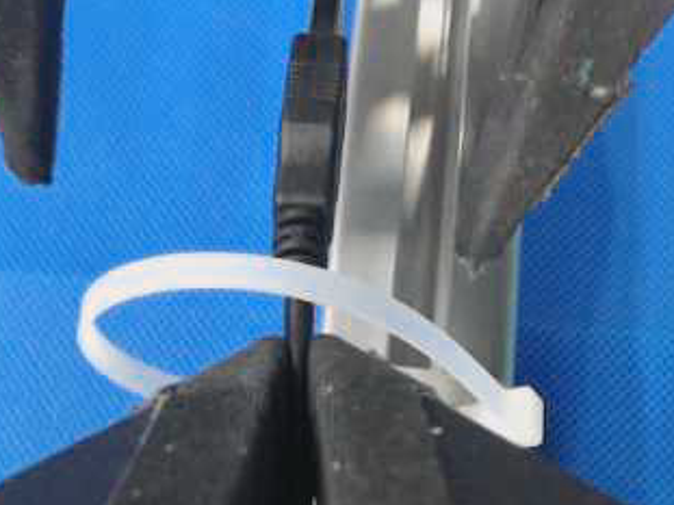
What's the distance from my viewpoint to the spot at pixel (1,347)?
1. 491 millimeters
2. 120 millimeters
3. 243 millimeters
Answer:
3
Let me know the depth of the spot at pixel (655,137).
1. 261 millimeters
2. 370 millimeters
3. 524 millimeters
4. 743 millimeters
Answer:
1
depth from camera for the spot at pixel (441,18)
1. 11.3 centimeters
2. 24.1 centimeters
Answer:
2
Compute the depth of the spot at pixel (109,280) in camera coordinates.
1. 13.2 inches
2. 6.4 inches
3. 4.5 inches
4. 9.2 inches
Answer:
2
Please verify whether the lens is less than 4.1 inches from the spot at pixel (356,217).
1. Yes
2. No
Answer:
2
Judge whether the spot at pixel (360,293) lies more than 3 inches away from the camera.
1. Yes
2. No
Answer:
1
